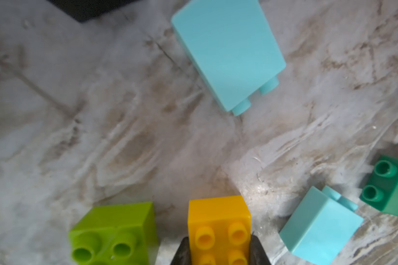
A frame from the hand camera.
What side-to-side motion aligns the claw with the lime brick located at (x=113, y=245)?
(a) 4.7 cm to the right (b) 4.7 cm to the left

b

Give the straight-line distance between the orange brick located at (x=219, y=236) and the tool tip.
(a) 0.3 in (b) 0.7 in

b

